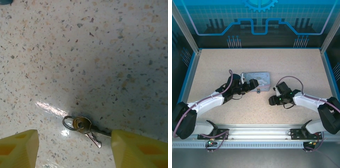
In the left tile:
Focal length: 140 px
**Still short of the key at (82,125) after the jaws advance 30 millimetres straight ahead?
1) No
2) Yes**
1

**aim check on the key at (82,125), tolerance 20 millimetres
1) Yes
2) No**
1

